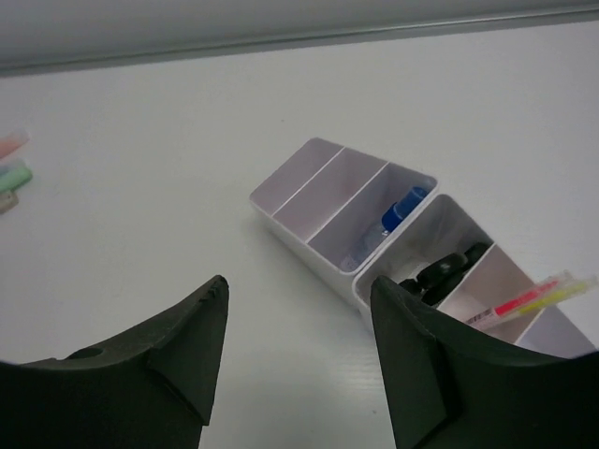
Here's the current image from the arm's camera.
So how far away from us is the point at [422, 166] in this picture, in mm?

407 millimetres

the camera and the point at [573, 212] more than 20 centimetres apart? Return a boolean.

True

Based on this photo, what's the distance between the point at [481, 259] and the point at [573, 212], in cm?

18.8 centimetres

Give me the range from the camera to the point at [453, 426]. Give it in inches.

2.7 inches

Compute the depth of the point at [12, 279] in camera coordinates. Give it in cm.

44.6 centimetres

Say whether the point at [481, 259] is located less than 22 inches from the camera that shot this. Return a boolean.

True

